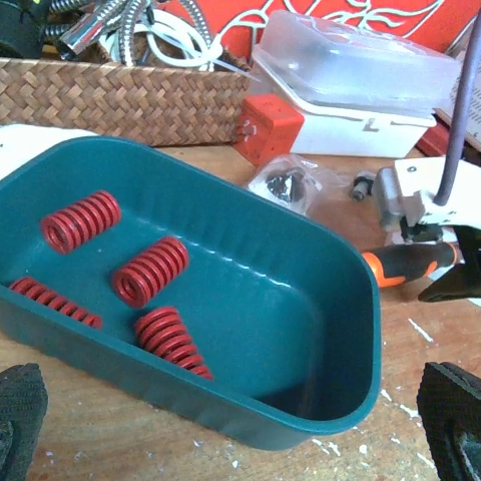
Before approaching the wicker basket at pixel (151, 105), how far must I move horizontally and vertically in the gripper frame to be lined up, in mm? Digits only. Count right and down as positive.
-77, -31
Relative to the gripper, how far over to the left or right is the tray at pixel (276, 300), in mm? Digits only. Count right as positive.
36
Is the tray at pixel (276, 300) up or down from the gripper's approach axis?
down
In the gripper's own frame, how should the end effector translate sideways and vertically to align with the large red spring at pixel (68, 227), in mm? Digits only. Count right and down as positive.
-113, 34
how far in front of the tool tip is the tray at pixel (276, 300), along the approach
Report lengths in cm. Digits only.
19.4
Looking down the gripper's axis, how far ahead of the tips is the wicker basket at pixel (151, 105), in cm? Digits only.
31.9
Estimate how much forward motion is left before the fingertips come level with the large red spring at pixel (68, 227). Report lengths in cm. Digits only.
17.5
